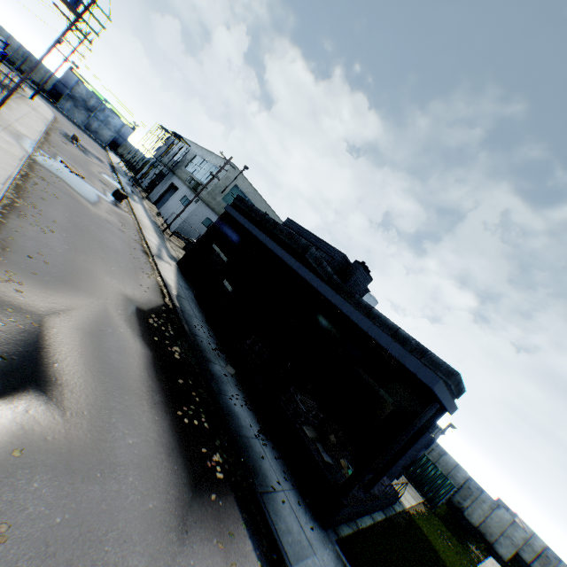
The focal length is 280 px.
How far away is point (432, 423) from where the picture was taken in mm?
11219

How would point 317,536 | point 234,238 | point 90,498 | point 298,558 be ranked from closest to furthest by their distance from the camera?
1. point 90,498
2. point 298,558
3. point 317,536
4. point 234,238

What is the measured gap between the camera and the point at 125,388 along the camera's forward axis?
25.5ft

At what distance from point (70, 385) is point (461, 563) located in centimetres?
2223

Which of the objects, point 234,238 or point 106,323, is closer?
point 106,323

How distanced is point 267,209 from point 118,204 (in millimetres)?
16395

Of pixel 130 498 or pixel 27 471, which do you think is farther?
pixel 130 498

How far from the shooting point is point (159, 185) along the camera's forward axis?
39.7m

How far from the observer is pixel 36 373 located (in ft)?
20.2

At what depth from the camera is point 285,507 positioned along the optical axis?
27.9 ft

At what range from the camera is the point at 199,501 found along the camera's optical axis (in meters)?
6.66

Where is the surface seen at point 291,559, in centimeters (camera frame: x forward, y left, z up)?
(708, -21, -689)

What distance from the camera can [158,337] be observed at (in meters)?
11.2

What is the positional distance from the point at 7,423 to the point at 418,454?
63.9 ft

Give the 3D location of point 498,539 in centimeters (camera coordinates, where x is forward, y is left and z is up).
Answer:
(2302, -1744, -2075)

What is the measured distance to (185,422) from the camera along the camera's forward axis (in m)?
8.51

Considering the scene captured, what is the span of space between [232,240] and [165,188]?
2459cm

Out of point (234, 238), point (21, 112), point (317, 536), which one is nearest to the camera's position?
point (317, 536)

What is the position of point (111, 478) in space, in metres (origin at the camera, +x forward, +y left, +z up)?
(5.56, 3.38, -3.83)

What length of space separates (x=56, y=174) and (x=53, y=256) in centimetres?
1153

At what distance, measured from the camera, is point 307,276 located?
484 inches

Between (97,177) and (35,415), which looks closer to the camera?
(35,415)

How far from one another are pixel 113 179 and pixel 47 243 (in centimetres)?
2536
